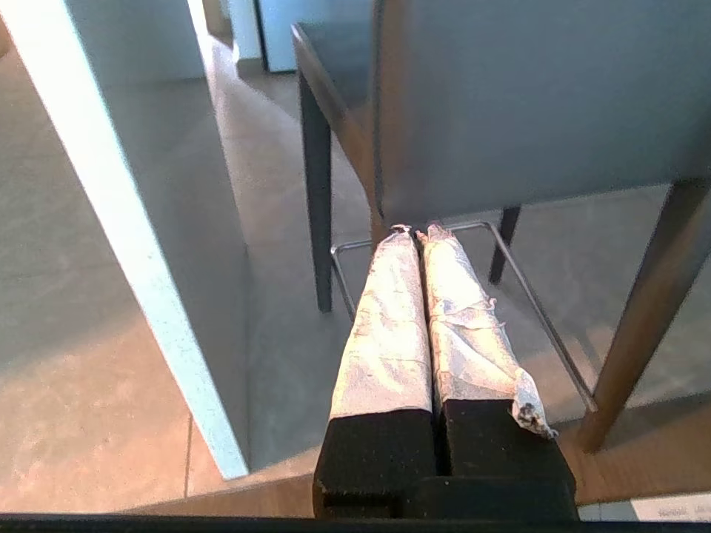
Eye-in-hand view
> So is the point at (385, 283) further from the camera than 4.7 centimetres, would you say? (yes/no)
yes
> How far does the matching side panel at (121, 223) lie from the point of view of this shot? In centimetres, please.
I'd estimate 43.0 centimetres.
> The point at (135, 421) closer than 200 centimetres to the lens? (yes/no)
yes
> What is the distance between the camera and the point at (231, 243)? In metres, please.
The camera is 0.977 metres from the point at (231, 243).
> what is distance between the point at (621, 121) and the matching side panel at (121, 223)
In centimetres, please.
42.2 centimetres
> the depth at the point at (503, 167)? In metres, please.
0.363 metres or so.
